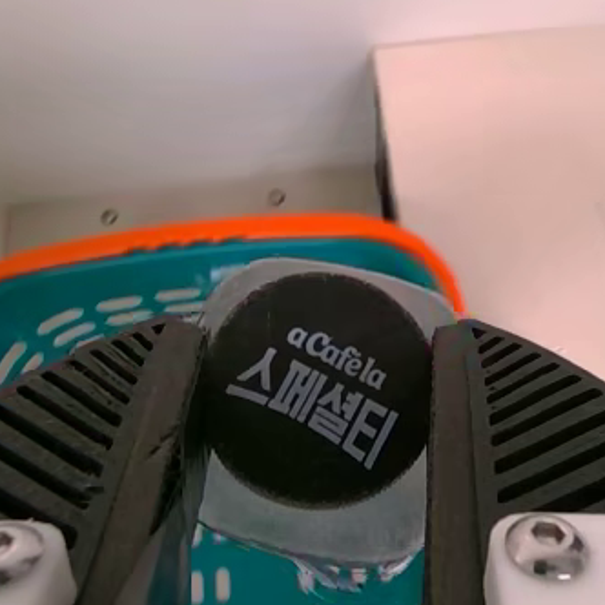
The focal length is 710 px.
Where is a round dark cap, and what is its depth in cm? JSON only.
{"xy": [319, 363], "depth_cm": 11.2}
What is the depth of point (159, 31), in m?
0.43
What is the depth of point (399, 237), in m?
0.36
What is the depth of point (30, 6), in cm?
39.6
